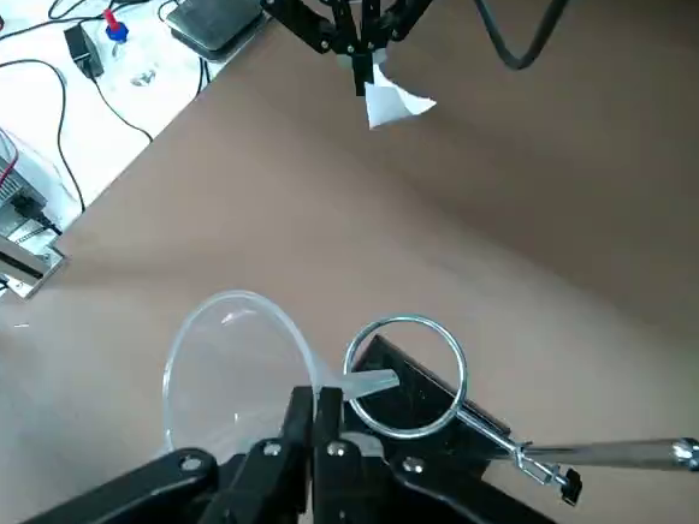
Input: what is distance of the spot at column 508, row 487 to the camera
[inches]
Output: 22.3 inches
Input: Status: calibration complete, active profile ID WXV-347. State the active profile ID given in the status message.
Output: The active profile ID is WXV-347.
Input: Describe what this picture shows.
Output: A black gripper is near a clear funnel and a metal ring on a stand, while another black gripper at the top holds a piece of white paper.
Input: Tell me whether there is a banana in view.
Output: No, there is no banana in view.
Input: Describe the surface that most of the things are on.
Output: They are on a plain, brownish surface.
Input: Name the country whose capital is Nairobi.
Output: Kenya
